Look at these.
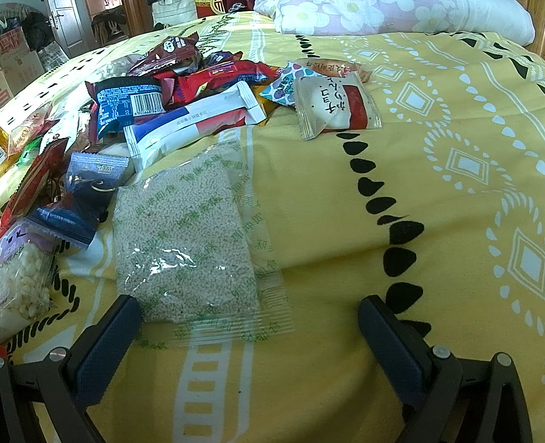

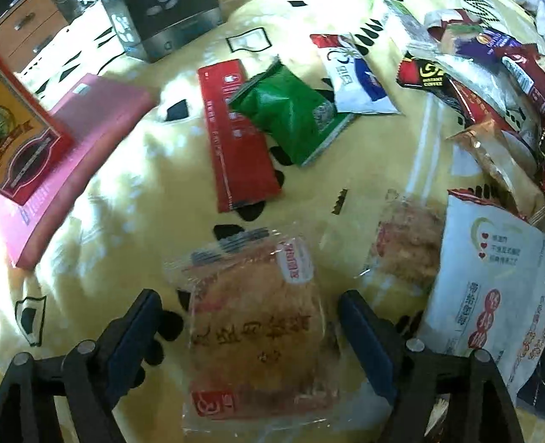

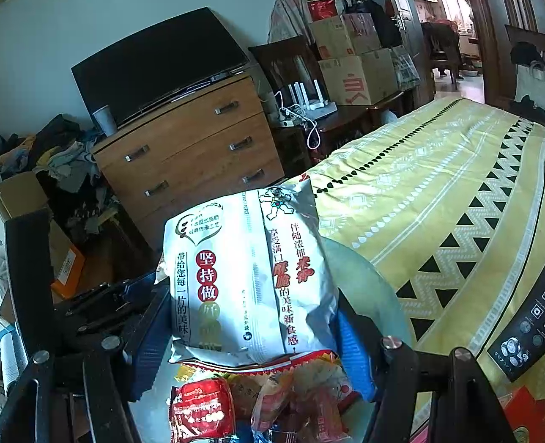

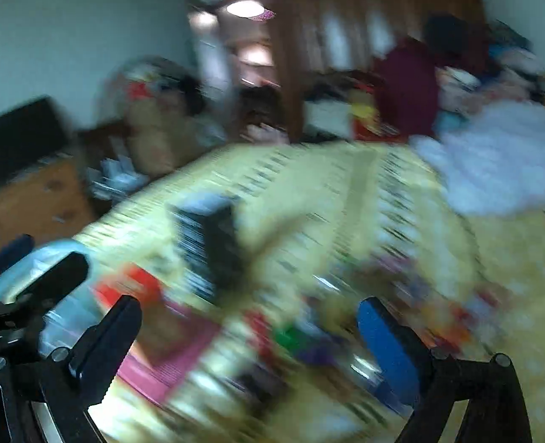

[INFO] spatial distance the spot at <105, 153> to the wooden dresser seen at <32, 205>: 31in
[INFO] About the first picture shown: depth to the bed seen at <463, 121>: 7in
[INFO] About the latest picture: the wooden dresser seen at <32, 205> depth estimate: 35in
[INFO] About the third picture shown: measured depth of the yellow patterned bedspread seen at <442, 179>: 20in
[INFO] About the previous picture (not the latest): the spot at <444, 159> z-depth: 22in
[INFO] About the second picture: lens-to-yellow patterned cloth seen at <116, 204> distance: 6in
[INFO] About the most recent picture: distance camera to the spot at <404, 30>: 53in
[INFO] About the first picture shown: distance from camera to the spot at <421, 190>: 5in
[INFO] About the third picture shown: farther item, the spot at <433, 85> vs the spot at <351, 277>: the spot at <433, 85>
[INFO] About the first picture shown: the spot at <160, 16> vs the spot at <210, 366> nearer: the spot at <210, 366>
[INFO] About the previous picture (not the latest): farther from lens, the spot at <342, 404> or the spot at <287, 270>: the spot at <342, 404>
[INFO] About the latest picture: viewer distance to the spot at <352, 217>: 25in
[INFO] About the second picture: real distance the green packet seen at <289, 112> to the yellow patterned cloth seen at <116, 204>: 5in
